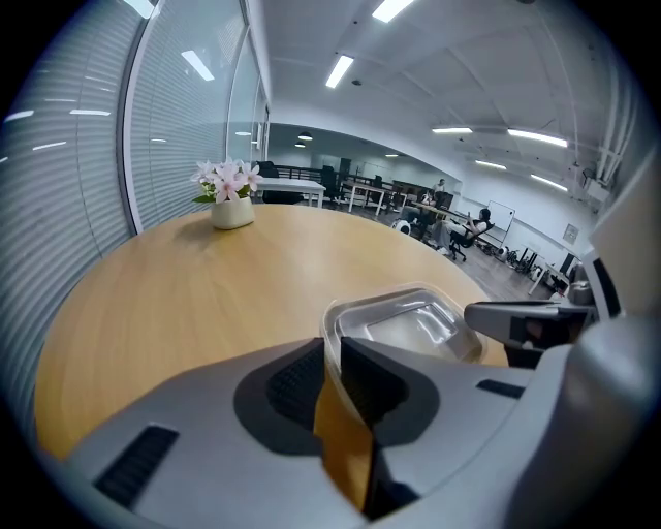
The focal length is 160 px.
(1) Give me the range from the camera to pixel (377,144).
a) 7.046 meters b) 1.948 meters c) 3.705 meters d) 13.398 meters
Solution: c
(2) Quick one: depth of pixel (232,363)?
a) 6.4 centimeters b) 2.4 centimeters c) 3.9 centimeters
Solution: a
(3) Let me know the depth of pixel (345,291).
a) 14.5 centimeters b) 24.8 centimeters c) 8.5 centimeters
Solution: b
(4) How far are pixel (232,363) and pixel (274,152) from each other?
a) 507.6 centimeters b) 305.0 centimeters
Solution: a
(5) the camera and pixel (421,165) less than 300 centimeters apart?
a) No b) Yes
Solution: a
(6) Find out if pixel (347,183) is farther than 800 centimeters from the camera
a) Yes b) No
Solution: b
